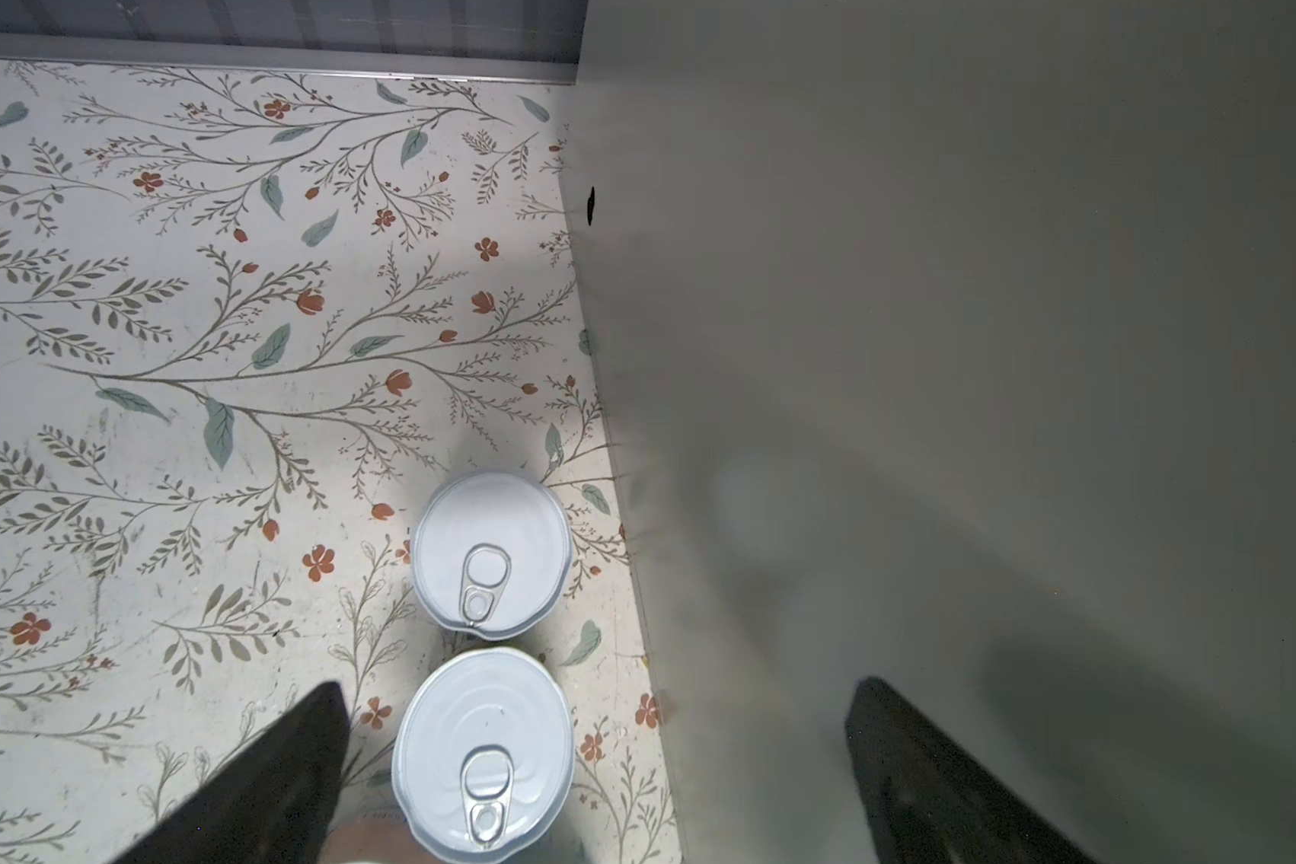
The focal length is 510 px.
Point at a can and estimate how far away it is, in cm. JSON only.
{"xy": [483, 741], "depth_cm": 21.7}
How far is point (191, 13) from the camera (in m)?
0.372
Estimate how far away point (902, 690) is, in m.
0.102
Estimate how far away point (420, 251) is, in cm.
34.8
